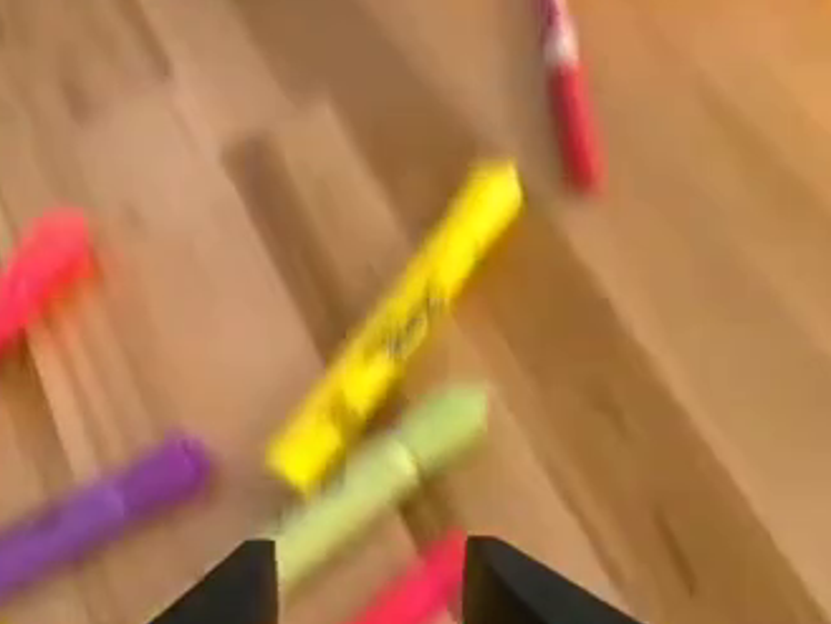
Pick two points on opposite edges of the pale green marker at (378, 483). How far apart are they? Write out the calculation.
True span ≈ 1.8 cm
Endpoints: (356, 455), (397, 506)
Span in pixels = √((397 - 356)² + (506 - 455)²) = 65 px
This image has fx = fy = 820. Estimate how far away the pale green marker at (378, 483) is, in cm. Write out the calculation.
Depth = focal length × true span / span in pixels = 820 × 1.8 / 65 = 22.7 cm
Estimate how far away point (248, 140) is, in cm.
29.4
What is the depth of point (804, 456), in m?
0.23
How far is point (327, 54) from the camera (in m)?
0.30
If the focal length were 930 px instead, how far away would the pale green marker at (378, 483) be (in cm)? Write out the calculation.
Depth = focal length × true span / span in pixels = 930 × 1.8 / 65 = 25.8 cm
